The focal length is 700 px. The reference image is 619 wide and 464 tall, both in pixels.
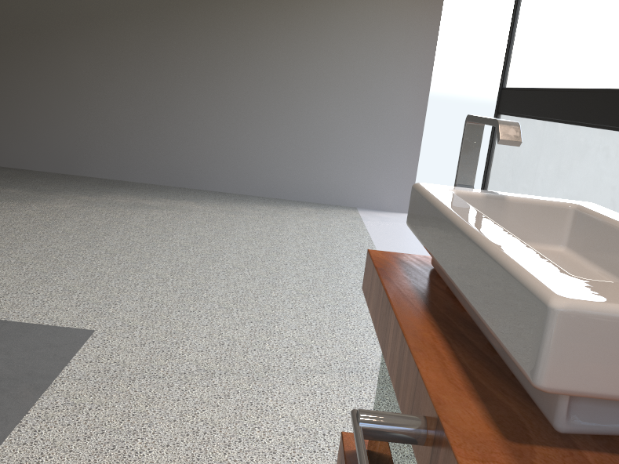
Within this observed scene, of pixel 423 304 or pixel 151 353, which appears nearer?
pixel 423 304

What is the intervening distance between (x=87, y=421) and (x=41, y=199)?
11.0ft

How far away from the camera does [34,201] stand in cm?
489

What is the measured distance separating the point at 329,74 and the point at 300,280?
113 inches

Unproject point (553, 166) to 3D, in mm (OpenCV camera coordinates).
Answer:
(1352, -362, 3905)

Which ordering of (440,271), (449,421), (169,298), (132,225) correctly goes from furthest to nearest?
(132,225) > (169,298) > (440,271) > (449,421)

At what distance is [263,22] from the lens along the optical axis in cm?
596

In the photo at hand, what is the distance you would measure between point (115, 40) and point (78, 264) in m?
3.10

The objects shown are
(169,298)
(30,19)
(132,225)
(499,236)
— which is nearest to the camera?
(499,236)

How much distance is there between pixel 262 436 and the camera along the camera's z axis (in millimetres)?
2022

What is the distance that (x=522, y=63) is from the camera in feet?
14.2

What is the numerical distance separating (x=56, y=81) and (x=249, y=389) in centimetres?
459

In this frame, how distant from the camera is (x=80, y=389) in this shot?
7.11ft

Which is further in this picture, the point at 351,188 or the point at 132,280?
the point at 351,188

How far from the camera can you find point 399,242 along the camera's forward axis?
5.00m

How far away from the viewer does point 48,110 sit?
6078mm

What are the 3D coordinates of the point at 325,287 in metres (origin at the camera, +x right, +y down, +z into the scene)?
(0.09, 0.29, 3.64)

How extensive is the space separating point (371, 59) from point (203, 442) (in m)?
4.66

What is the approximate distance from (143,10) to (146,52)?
1.12ft

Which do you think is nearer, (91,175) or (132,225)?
(132,225)

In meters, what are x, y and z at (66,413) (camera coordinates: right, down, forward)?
(-0.71, 0.53, 2.01)

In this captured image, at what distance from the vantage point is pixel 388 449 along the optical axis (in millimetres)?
1178

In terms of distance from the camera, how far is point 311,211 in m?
5.84
